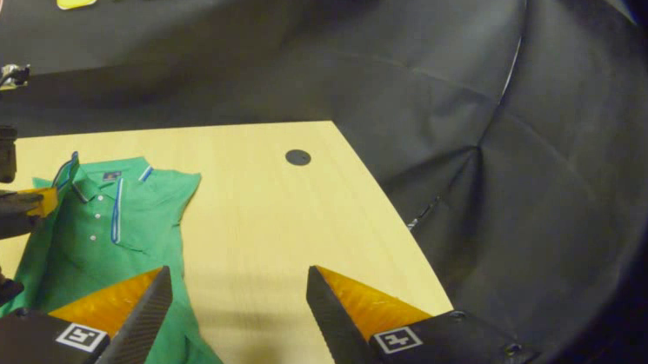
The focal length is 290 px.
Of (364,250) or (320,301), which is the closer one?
(320,301)

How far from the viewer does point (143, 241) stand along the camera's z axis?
1.091 feet

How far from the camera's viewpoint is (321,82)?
24.47 inches

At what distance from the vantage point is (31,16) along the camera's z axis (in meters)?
0.221

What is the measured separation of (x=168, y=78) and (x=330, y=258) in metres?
0.525

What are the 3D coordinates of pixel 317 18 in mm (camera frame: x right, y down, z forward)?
(12, -378, 487)

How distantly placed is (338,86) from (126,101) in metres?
0.518

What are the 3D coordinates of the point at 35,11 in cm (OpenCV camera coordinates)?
(-57.7, -41.1, 22.0)

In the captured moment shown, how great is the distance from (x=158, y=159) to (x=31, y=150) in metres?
0.363

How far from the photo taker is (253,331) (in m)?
0.295

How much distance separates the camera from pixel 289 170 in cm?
54.6

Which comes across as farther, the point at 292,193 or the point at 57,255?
the point at 292,193

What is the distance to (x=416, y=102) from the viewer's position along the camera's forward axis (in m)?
0.643

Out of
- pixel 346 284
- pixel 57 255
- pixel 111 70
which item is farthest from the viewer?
pixel 111 70

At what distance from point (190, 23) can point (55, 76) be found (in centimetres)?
37.0

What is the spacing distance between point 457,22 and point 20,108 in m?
1.170

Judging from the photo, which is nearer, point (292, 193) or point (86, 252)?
point (86, 252)

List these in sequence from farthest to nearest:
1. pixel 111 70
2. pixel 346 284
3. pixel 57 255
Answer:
1. pixel 111 70
2. pixel 57 255
3. pixel 346 284

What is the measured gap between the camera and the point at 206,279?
332mm

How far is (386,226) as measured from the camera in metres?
0.487

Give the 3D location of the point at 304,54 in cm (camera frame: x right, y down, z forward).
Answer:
(-2.7, -31.5, 55.2)

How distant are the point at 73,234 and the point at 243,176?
1.082 feet

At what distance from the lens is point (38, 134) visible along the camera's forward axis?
0.445 metres
